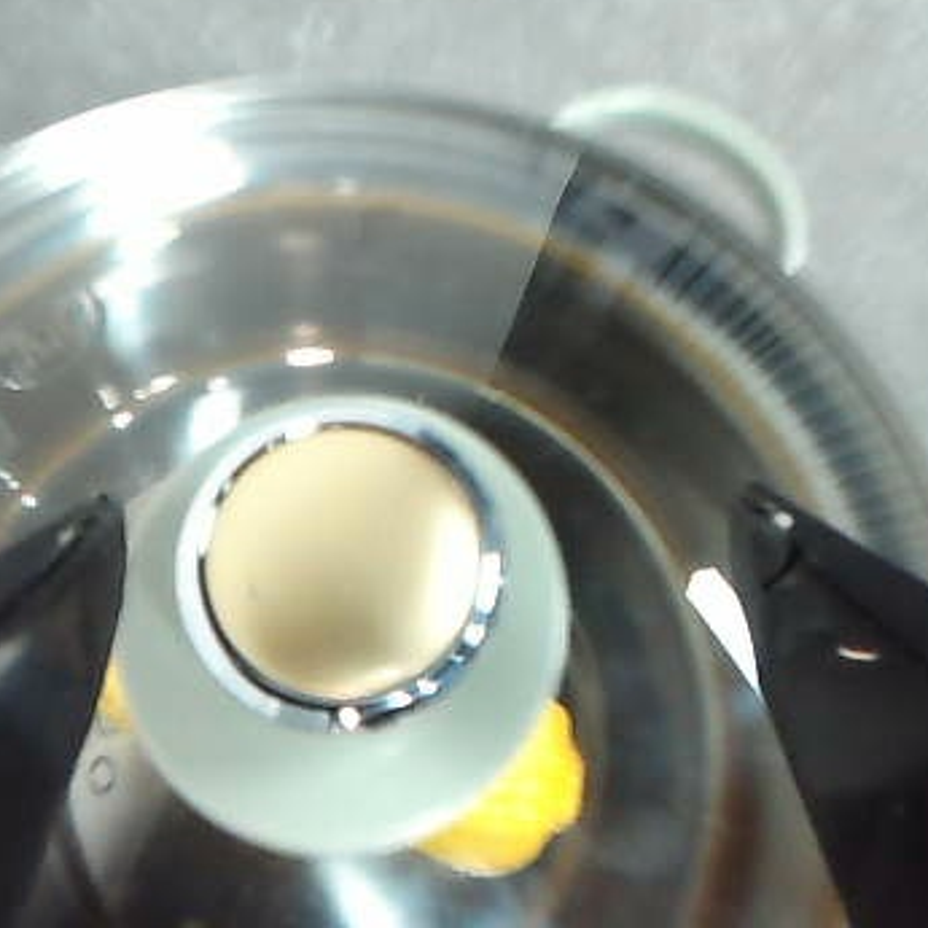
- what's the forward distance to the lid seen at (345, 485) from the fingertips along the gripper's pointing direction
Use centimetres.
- ~4.2 cm
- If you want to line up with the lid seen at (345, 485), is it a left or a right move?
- Left
